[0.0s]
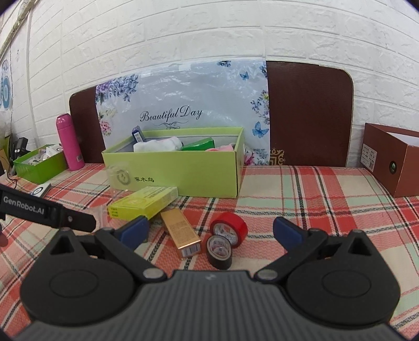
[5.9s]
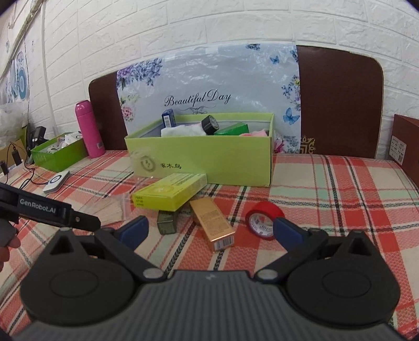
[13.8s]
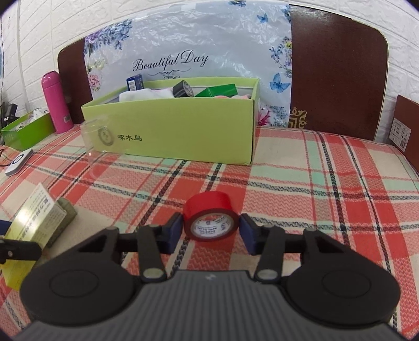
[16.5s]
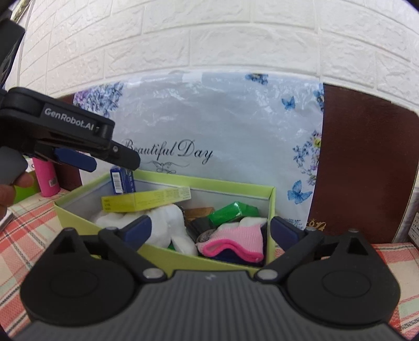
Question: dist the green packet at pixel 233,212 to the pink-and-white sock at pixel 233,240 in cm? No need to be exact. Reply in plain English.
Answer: Straight-line distance, the green packet at pixel 233,212 to the pink-and-white sock at pixel 233,240: 7cm.

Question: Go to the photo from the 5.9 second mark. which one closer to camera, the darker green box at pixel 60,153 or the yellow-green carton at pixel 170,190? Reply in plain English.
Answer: From the camera's viewpoint, the closer of the darker green box at pixel 60,153 and the yellow-green carton at pixel 170,190 is the yellow-green carton.

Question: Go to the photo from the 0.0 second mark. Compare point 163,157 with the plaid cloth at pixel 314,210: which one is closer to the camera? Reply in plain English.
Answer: Of point 163,157 and the plaid cloth at pixel 314,210, the lower depth value goes to the plaid cloth at pixel 314,210.

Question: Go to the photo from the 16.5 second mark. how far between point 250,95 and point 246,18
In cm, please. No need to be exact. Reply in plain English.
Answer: The distance separating point 250,95 and point 246,18 is roughly 13cm.

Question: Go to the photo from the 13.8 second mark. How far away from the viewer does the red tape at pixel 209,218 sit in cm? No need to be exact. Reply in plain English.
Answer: The camera is separated from the red tape at pixel 209,218 by 13cm.

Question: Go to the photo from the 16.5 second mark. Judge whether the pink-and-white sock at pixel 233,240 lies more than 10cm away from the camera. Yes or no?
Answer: yes

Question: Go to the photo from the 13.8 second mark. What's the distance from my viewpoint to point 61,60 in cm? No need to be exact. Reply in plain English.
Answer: The distance between the camera and point 61,60 comes out to 40cm.

